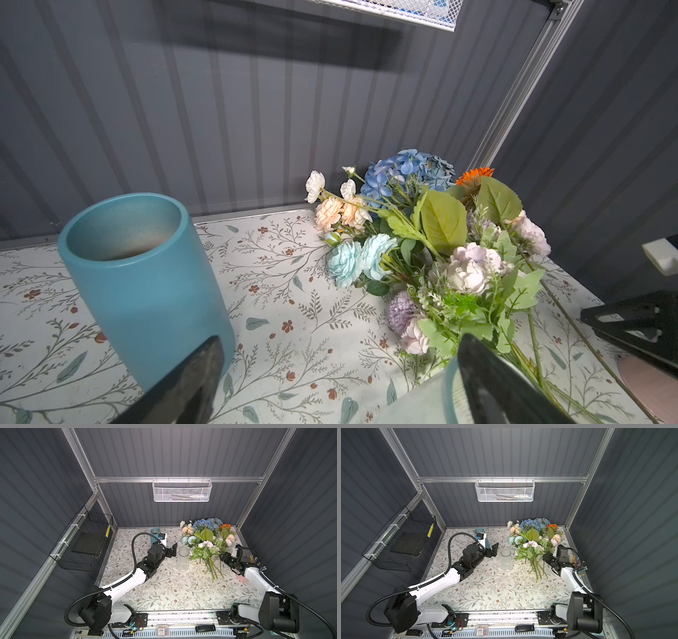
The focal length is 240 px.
Query: Am I to the right of the teal cylinder vase located at column 146, row 286, meaning I should slide left?
Result: yep
Query: Would moving the gripper 10 cm in its pointing direction leave it still before the teal cylinder vase located at column 146, row 286?
Result: nope
